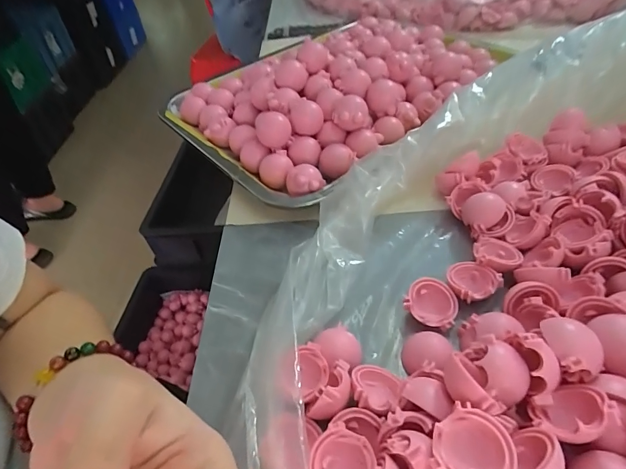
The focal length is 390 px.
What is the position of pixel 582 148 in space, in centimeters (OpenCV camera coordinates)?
(21.7, -6.9, 31.7)

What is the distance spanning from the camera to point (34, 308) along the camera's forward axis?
0.293 m

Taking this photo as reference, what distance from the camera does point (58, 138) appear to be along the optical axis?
178.9 centimetres

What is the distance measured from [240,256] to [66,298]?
0.153 metres

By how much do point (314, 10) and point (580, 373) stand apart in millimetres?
691

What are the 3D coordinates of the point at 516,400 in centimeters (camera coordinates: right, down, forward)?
(8.9, 7.3, 17.2)

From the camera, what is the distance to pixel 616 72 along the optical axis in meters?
0.320

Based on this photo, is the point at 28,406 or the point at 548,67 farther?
the point at 548,67

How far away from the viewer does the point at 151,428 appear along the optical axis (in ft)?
0.504

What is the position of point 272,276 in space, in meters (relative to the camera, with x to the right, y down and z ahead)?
(-0.028, 0.029, 0.270)

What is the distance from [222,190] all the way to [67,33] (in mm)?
1647

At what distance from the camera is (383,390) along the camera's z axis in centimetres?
21.0

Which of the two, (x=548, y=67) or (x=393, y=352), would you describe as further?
(x=548, y=67)

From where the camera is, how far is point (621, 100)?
322 mm

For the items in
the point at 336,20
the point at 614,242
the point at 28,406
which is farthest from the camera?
the point at 336,20

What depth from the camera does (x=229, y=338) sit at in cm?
24.5

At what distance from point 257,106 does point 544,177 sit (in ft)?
0.841

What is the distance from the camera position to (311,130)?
34.2 cm

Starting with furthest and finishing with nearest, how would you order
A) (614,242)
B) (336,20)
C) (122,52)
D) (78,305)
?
(122,52), (336,20), (78,305), (614,242)

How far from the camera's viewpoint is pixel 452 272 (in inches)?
9.85

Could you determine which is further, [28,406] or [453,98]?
[453,98]

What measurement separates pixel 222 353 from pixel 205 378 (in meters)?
0.017
